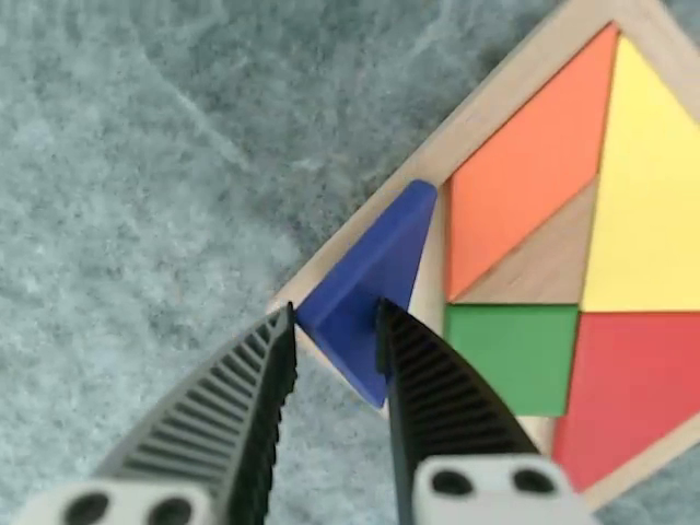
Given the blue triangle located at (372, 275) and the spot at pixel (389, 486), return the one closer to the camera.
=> the blue triangle located at (372, 275)
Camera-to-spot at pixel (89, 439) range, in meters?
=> 0.162 m
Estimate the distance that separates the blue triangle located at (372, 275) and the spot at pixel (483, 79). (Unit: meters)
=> 0.054 m
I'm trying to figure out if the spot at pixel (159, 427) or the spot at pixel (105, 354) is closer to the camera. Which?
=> the spot at pixel (159, 427)
